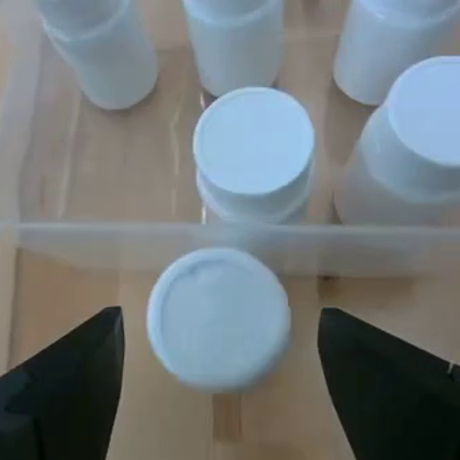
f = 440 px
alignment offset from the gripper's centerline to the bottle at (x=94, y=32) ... Left by 1.8 in, then up by 3.0 in.
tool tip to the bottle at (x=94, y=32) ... 5.3 in.
